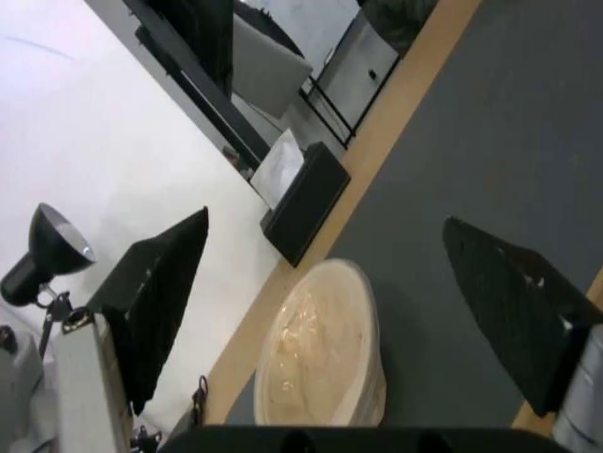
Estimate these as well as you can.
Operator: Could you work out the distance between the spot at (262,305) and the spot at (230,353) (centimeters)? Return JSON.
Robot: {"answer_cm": 12.0}
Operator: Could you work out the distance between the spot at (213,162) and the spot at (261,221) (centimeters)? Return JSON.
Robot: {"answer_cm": 16.7}
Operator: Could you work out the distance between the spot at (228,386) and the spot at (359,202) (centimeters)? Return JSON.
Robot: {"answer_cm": 38.0}
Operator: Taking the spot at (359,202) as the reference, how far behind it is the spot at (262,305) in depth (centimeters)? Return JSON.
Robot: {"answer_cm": 16.0}
